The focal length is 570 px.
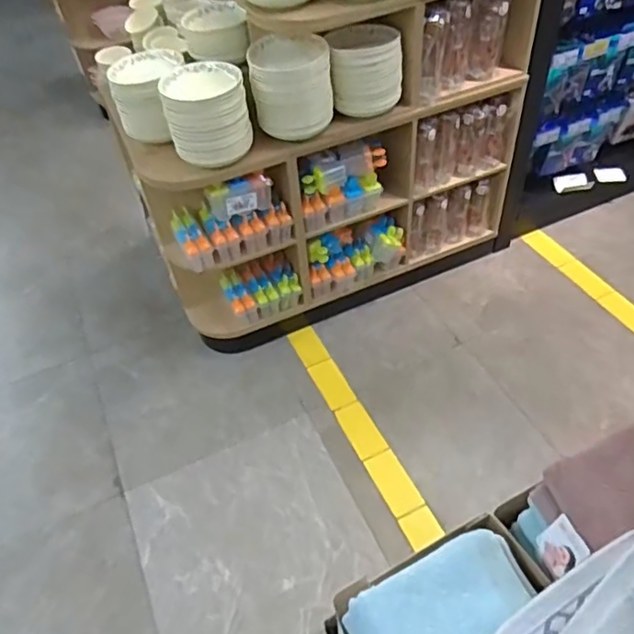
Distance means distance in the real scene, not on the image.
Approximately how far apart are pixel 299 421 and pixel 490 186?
1.114 meters

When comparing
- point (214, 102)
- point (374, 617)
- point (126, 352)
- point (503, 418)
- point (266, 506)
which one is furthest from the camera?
point (126, 352)

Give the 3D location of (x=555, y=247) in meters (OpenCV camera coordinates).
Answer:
(1.011, -0.294, 2.404)

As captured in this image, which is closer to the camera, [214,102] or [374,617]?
[374,617]

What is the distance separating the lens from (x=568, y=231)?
2476 millimetres

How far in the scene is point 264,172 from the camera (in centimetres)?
168.4

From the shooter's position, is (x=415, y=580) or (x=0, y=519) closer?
(x=415, y=580)

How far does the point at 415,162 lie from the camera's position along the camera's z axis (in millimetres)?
1837

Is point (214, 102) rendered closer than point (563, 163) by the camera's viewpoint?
Yes

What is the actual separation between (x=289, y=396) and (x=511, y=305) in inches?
34.36

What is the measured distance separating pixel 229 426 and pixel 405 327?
0.758 m

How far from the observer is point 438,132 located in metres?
1.827

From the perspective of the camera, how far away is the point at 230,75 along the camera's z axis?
4.752 feet

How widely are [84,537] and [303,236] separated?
112.2 cm

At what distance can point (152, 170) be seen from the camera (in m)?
1.759

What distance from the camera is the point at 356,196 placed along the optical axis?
1834 millimetres

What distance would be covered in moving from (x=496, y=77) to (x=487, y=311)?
2.632ft

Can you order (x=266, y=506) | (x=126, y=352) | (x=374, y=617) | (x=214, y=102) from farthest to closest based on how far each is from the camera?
(x=126, y=352)
(x=266, y=506)
(x=214, y=102)
(x=374, y=617)

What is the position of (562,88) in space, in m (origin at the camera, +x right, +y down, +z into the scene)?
(0.871, -0.809, 2.008)

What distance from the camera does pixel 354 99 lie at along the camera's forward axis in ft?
5.345

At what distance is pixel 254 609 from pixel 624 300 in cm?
169.5

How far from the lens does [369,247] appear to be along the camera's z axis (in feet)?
6.827

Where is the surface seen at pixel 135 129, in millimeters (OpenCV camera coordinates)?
(-531, -549, 1658)
